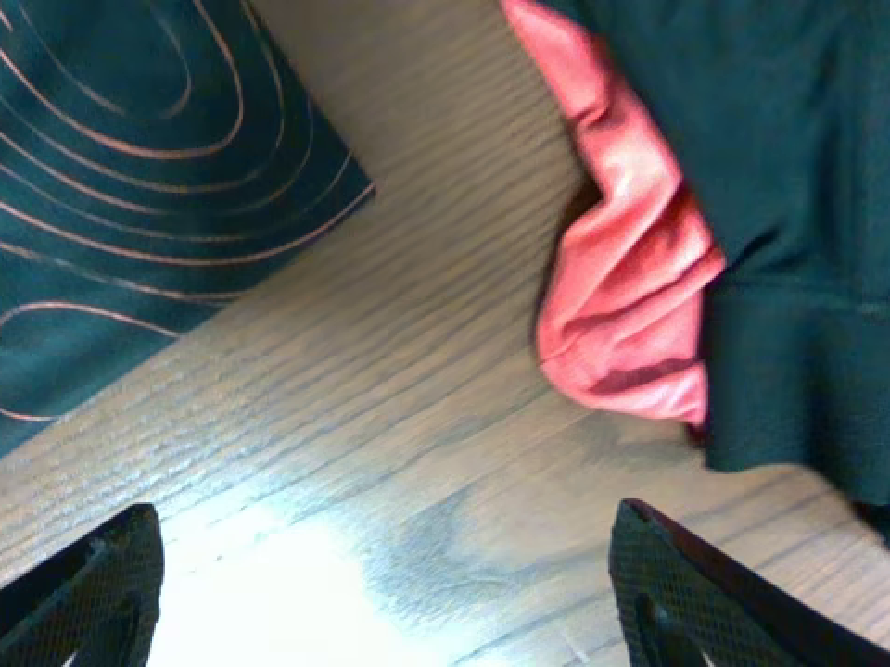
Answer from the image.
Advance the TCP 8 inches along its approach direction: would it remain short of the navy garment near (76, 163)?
No
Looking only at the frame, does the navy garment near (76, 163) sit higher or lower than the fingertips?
Higher
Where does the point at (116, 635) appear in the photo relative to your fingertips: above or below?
Below
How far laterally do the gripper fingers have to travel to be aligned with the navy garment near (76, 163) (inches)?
3.8 left
